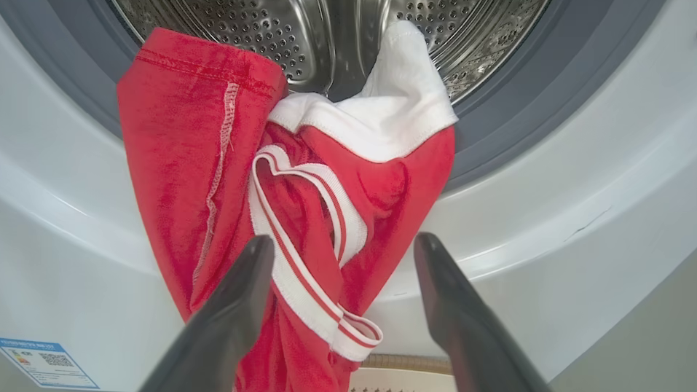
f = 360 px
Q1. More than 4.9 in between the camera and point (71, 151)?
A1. Yep

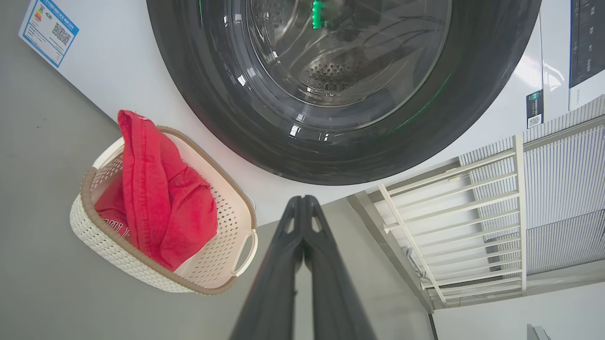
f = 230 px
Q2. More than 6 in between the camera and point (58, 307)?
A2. Yep

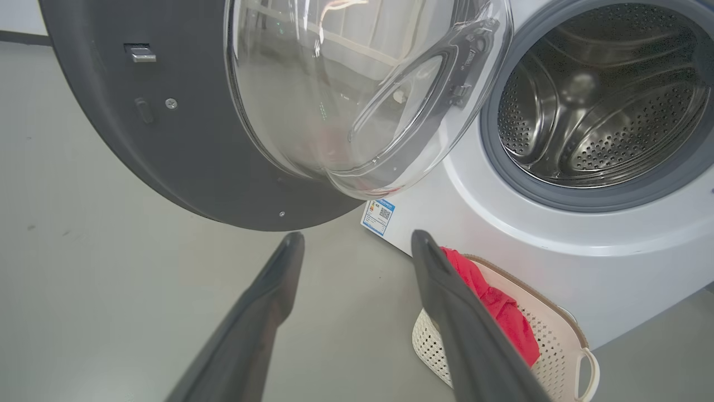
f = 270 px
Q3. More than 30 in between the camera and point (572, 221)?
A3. Nope

